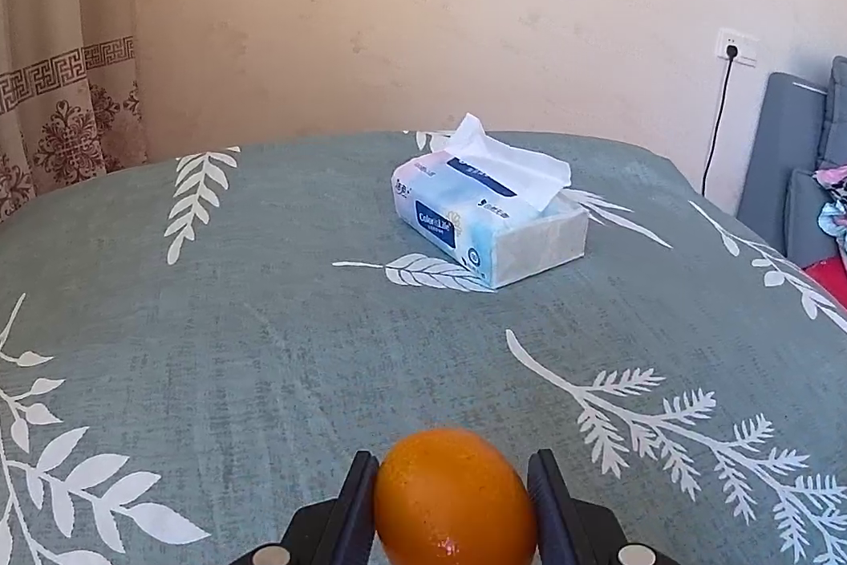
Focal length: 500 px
Q1. Compute the real length of the tissue box at (460, 208).
A: 22.6 centimeters B: 14.5 centimeters
A1. B

Q2. What depth does the camera see the orange at (451, 505) at?
A: 10.2 centimeters B: 2.8 centimeters C: 5.4 centimeters
A2. A

Q3. From the orange at (451, 505), how far is the tissue box at (460, 208)?
A: 233.3 centimeters B: 25.1 centimeters C: 110.9 centimeters D: 52.8 centimeters
A3. B

Q4. From where this photo was taken, how far away is the tissue box at (460, 208)?
A: 19.8 centimeters B: 32.1 centimeters
A4. B

